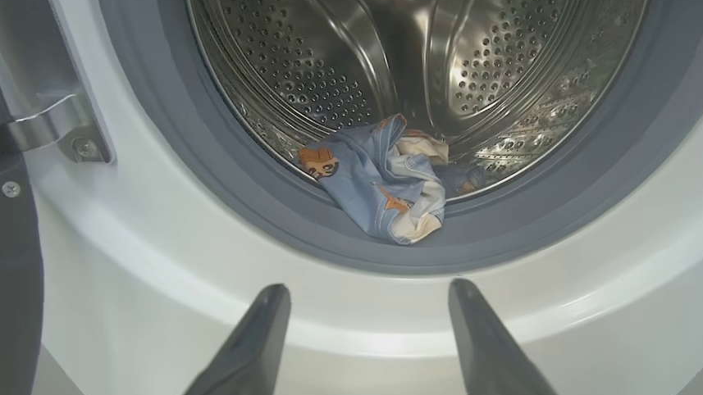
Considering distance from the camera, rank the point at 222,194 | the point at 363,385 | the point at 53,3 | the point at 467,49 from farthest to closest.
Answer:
the point at 467,49 → the point at 363,385 → the point at 222,194 → the point at 53,3

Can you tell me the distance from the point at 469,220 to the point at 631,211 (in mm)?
105

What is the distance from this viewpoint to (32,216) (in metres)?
0.196

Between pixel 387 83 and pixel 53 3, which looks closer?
pixel 53 3

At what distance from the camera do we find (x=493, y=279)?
0.284 m

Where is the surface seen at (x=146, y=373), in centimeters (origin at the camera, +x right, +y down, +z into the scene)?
(-16.5, 14.3, 32.7)

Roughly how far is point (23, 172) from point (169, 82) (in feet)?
0.254

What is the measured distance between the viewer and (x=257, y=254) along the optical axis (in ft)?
0.892

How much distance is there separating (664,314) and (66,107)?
1.321ft

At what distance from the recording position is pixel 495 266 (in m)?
0.281

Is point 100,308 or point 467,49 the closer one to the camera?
point 100,308

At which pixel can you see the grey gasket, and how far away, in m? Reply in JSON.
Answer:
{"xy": [528, 222], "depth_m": 0.260}

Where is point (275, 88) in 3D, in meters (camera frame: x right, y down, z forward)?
(-0.086, -0.126, 0.482)

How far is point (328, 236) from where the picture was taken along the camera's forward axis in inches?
10.46

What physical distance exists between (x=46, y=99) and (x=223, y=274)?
0.460 ft

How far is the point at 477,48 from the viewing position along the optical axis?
18.41 inches

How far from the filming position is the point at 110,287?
26.9 centimetres

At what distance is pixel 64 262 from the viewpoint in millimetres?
257
